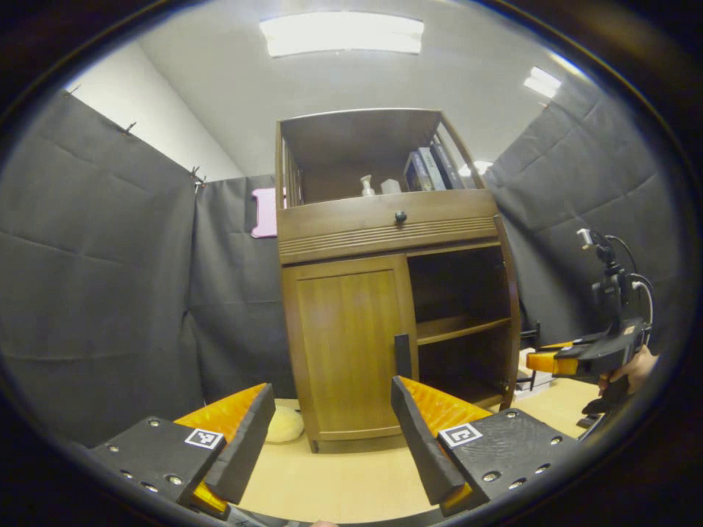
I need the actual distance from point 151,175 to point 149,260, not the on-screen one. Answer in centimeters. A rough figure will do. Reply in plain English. Going straight from point 151,175 to point 149,260 covers 52 cm.
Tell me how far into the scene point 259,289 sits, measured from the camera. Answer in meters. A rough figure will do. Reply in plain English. Point 259,289 is at a depth of 1.05 m.
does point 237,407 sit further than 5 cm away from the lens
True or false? True.
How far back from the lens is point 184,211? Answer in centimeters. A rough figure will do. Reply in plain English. In camera coordinates, point 184,211 has a depth of 103 cm.
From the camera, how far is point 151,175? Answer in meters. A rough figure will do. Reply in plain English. Point 151,175 appears at a camera distance of 0.78 m.
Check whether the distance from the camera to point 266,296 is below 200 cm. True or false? True.
